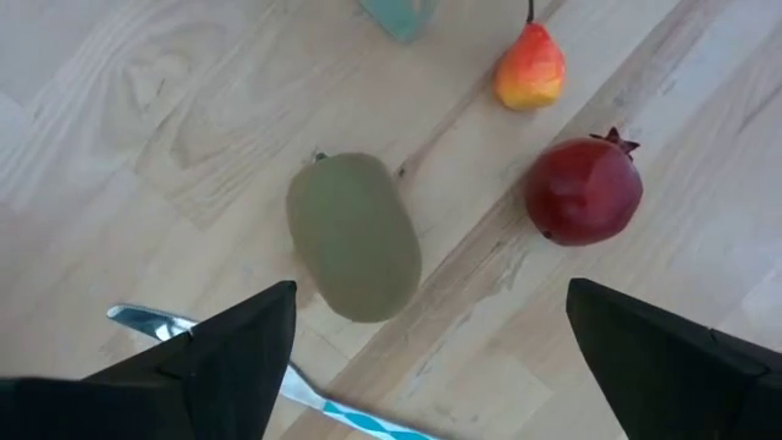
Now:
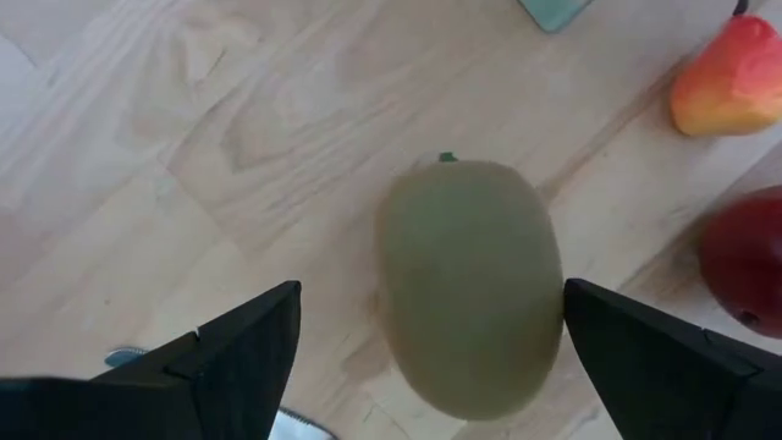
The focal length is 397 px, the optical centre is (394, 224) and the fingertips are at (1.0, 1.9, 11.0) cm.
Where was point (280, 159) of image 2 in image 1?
[216, 156]
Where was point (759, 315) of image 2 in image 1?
[552, 232]
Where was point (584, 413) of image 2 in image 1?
[460, 318]
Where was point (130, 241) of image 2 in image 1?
[113, 227]
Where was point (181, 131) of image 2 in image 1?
[140, 142]
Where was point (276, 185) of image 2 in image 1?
[216, 175]
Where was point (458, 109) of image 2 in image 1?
[343, 107]
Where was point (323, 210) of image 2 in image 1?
[251, 191]
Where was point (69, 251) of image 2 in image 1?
[67, 238]
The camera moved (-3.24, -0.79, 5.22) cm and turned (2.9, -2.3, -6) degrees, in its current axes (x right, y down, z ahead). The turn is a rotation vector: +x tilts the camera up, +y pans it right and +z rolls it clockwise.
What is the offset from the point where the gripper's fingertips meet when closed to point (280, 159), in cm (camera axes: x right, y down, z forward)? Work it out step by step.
In image 1: (216, 156)
Lens distortion: small
With the camera's turn undone = (216, 156) rotated by (-2.9, 2.3, 6) degrees = (243, 161)
Parallax in x = 243 - 280 = -37 px
Pixels from centre = 243 - 394 = -151 px
Depth = (focal length * move right - pixels from centre * move ahead) / parallax = (397 * (-3.24) - (-151) * 5.22) / (-37) = (-1286.28 - (-788.22)) / (-37) = -498.06 / (-37) = 13.5 cm
Right of the camera = (x - centre x) * depth / focal length = (280 - 394) * 13.5 / 397 = -3.9 cm
Down from the camera = (y - centre y) * depth / focal length = (159 - 224) * 13.5 / 397 = -2.2 cm
Offset = (right, down, depth) - fingertips = (-3.9, -2.2, 13.5) - (1.0, 1.9, 11.0) = (-4.9, -4.1, 2.5) cm
Between the fingers? no
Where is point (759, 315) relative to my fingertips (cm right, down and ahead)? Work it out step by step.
In image 1: (552, 232)
Lens distortion: small
With the camera's turn undone = (552, 232) rotated by (-2.9, 2.3, 6) degrees = (569, 270)
Parallax in x = 569 - 759 = -190 px
Pixels from centre = 569 - 394 = 175 px
Depth = (focal length * move right - pixels from centre * move ahead) / parallax = (397 * (-3.24) - 175 * 5.22) / (-190) = (-1286.28 - 913.5) / (-190) = -2199.78 / (-190) = 11.6 cm
Right of the camera = (x - centre x) * depth / focal length = (759 - 394) * 11.6 / 397 = 10.7 cm
Down from the camera = (y - centre y) * depth / focal length = (315 - 224) * 11.6 / 397 = 2.7 cm
Offset = (right, down, depth) - fingertips = (10.7, 2.7, 11.6) - (1.0, 1.9, 11.0) = (9.7, 0.8, 0.6) cm
Between the fingers? no
